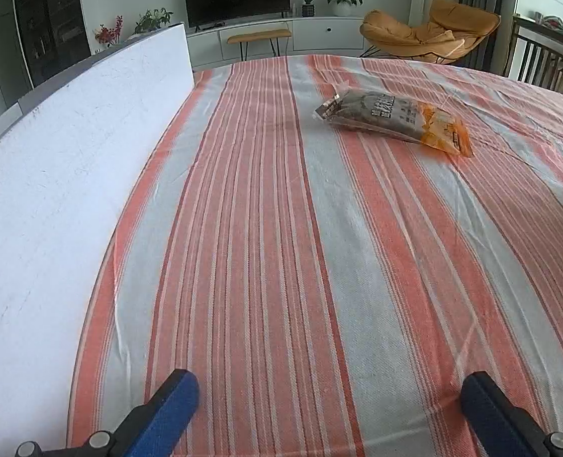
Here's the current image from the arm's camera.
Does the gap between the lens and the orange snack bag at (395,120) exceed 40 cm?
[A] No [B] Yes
A
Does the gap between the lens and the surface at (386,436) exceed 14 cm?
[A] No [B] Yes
A
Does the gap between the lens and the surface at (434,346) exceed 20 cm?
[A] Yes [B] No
B
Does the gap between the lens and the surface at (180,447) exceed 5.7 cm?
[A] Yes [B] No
A
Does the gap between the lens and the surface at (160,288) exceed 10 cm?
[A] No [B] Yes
B
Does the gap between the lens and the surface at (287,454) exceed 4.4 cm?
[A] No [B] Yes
B
